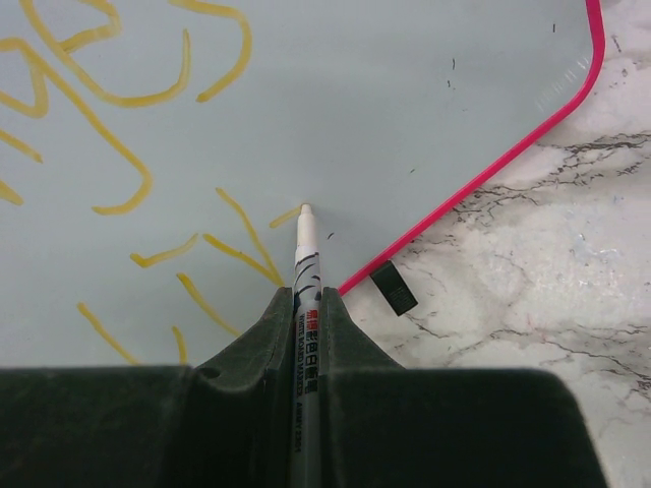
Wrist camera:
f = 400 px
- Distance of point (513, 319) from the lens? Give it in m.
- 0.211 metres from the camera.
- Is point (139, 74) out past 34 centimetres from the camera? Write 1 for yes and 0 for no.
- 0
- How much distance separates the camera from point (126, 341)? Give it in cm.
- 18.9 centimetres or so.
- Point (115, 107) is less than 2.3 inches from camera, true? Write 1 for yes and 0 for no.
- 0
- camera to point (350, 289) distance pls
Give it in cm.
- Close to 23.7 centimetres.
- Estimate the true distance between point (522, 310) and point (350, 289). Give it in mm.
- Straight line: 94 millimetres.
